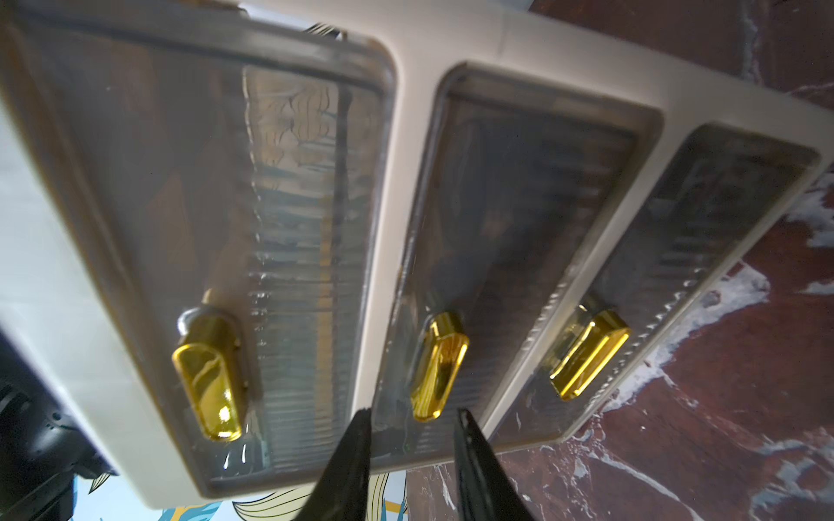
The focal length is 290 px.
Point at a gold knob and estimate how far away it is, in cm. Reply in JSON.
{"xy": [595, 342], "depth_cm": 12.5}
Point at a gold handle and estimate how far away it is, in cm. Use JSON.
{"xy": [444, 344], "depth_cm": 10.2}
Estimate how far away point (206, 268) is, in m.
0.077
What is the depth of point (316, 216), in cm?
7.5
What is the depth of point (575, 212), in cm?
9.1
